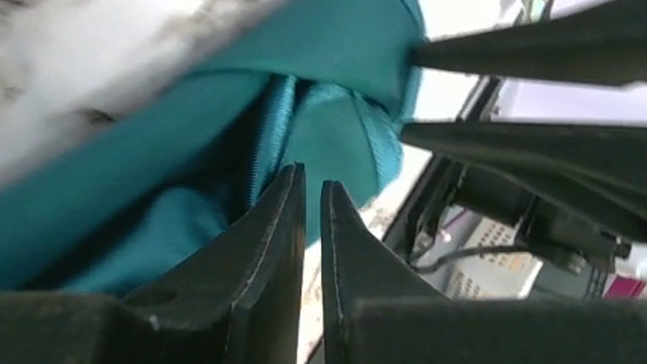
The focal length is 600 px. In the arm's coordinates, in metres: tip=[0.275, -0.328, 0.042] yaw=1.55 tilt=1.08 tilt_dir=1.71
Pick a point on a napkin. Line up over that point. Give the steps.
Napkin: at (347, 56)
Going straight down, the gripper lands at: (226, 157)
Offset right in the picture ≈ 0.024 m
Offset up in the picture ≈ 0.026 m
Picture right, in the arm's axes = (cos(yaw), sin(yaw)) = (cos(1.55), sin(1.55)) = (0.021, 1.000)
Picture up, in the arm's axes = (-sin(yaw), cos(yaw)) = (-1.000, 0.021)
Move = offset right × picture right + offset up × picture up = 0.024 × (0.021, 1.000) + 0.026 × (-1.000, 0.021) = (-0.025, 0.025) m
Target = tip + move = (0.275, -0.328) + (-0.025, 0.025) = (0.250, -0.303) m
Length of the move = √((-0.025)² + 0.025²) = 0.035 m
Already lined up (within 0.02 m)? 0.035 ≥ 0.02, so no
